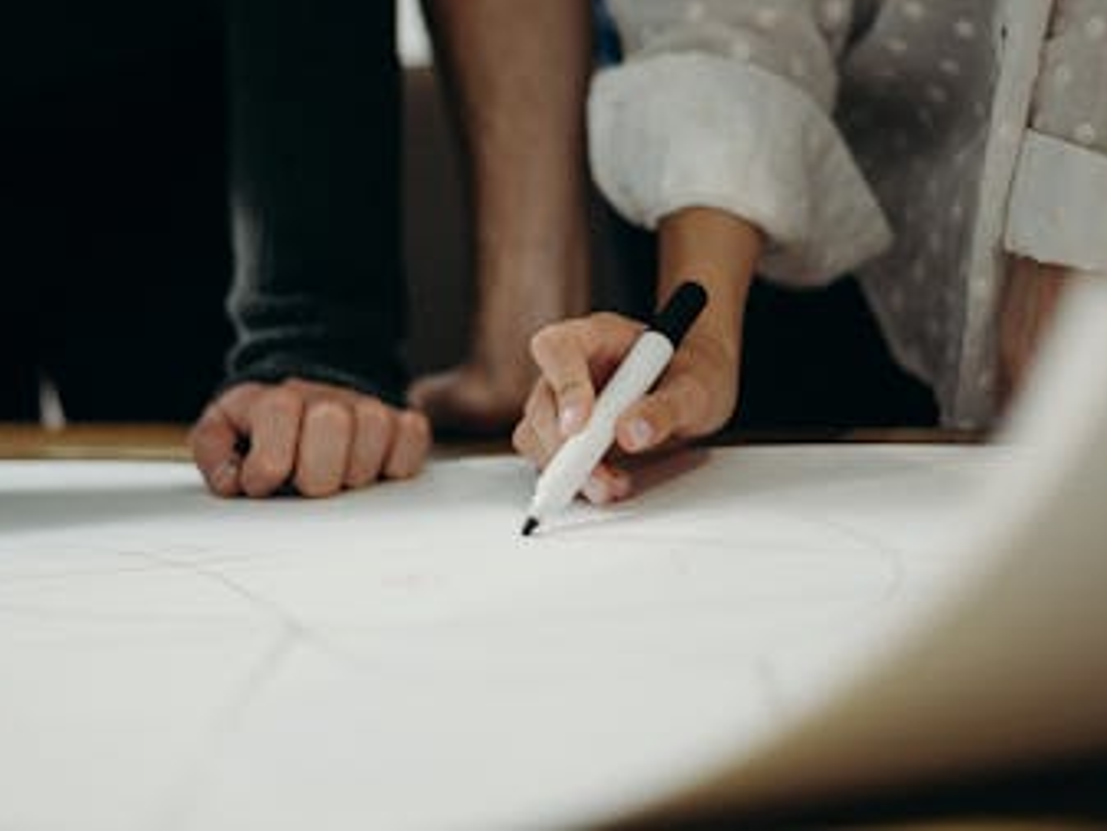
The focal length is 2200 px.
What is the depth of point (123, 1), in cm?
127.7
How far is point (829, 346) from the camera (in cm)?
132.1
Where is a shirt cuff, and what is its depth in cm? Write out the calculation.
Position in the image: (734, 159)
Edges: (592, 87), (888, 241)
Apparent size = √((888 - 592)² + (241 - 87)²) = 334 px
Actual size ≈ 17.0 cm
Depth = focal length · actual size / apparent size = 2200 · 17.0 / 334 = 112.0 cm
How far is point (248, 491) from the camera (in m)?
1.004
